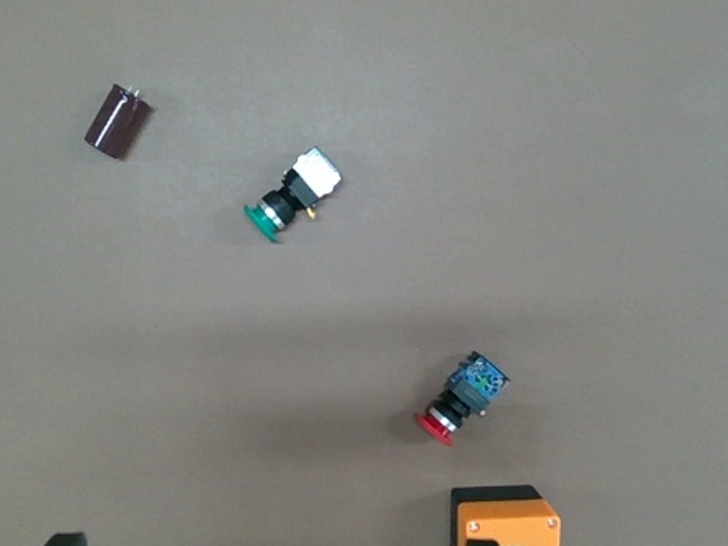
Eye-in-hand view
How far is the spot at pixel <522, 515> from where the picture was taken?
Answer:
52.1 cm
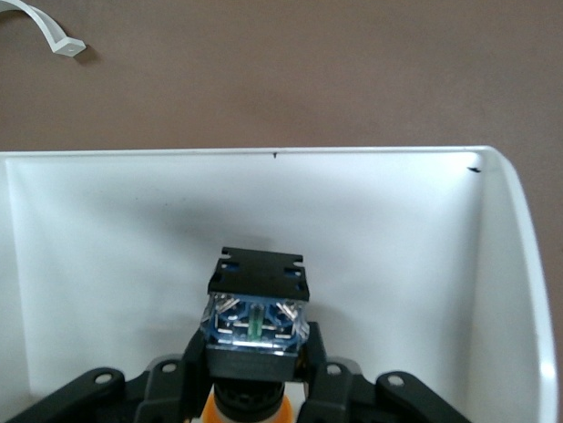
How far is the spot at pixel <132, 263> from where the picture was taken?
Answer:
21.0 cm
